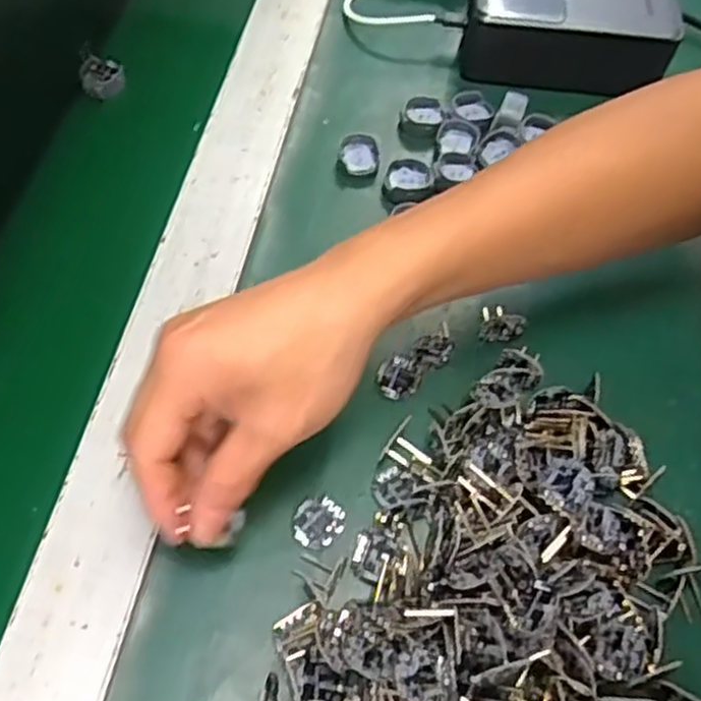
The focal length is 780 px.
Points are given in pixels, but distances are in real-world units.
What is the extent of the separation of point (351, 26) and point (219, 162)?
0.487 feet

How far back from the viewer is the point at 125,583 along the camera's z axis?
343 mm

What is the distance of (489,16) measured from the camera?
47.9 cm

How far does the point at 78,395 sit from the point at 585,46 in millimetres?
369

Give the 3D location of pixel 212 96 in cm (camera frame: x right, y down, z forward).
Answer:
(-8.9, -16.3, 49.4)

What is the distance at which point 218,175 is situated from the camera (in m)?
0.467

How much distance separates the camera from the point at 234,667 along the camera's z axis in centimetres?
33.5

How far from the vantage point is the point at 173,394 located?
29.4cm

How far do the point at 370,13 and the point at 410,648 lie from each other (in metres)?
0.412

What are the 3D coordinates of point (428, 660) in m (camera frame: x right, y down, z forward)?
(0.031, 0.124, 0.313)

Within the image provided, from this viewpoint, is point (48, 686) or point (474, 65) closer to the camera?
point (48, 686)

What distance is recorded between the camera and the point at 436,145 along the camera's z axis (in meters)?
0.488

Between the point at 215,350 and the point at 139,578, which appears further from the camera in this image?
the point at 139,578

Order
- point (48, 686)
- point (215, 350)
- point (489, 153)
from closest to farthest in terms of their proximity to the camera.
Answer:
point (215, 350) → point (48, 686) → point (489, 153)

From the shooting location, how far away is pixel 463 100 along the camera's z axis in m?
0.493

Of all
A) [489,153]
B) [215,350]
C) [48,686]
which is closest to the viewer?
[215,350]

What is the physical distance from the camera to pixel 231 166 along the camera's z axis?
46.9 centimetres

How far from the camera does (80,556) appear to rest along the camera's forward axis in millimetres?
347

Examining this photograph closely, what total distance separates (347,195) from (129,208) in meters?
0.131

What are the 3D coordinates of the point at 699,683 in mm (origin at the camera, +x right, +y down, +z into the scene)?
(149, 143, 339)

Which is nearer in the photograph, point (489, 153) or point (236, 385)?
point (236, 385)

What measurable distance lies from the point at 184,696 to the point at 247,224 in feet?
0.818

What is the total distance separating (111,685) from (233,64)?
14.87 inches
